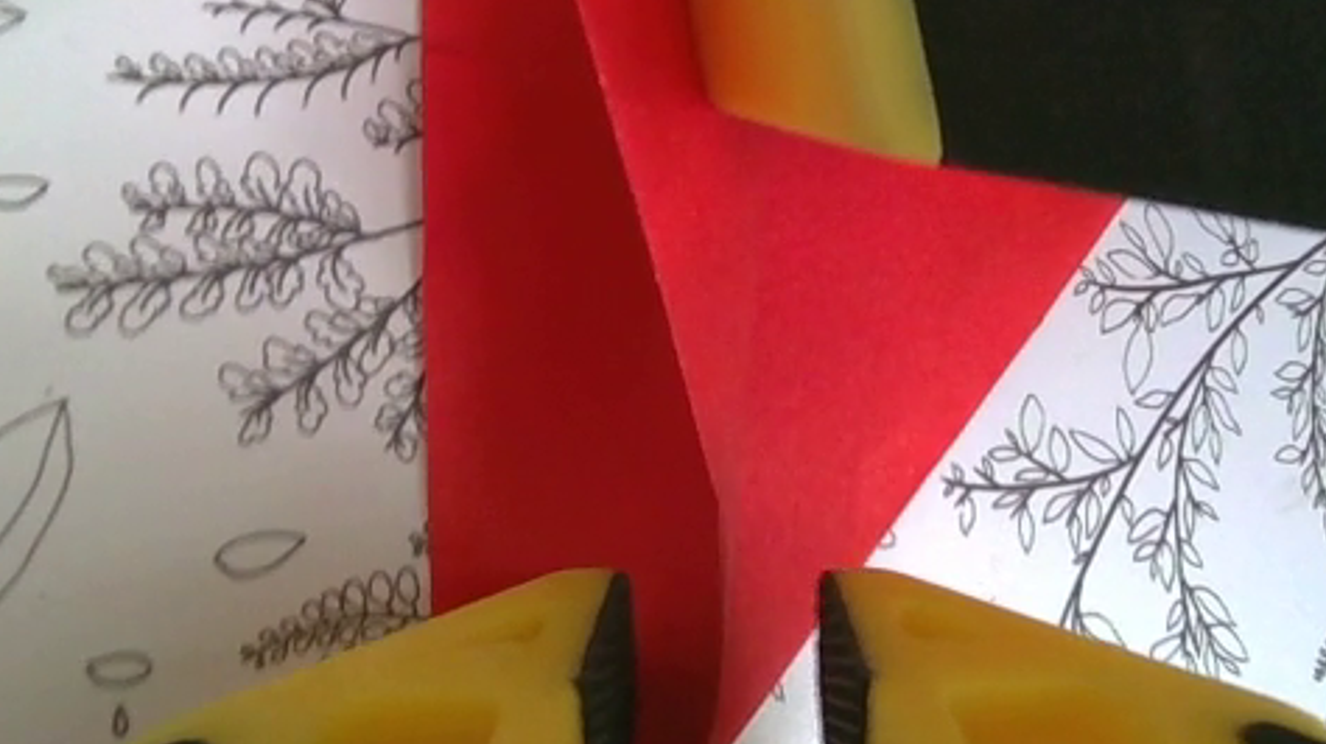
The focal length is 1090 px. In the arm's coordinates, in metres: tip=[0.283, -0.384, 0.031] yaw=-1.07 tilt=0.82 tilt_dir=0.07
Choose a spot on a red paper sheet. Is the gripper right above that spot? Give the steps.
Red paper sheet: pixel (717, 334)
Going straight down, the gripper lands at: (678, 608)
Gap right in the image ≈ 0.004 m
Gap up in the image ≈ 0.026 m
Image right, in the arm's axes = (cos(yaw), sin(yaw)) = (cos(-1.07), sin(-1.07)) = (0.480, -0.877)
Image up, in the arm's axes = (-sin(yaw), cos(yaw)) = (0.877, 0.480)
Move = gap right · image right + gap up · image up = 0.004 · (0.480, -0.877) + 0.026 · (0.877, 0.480) = (0.025, 0.009) m
Goal = tip + move = (0.283, -0.384) + (0.025, 0.009) = (0.308, -0.375) m
Distance to move = √(0.025² + 0.009²) = 0.027 m
Lined up (within 0.02 m)? 0.027 ≥ 0.02, so no
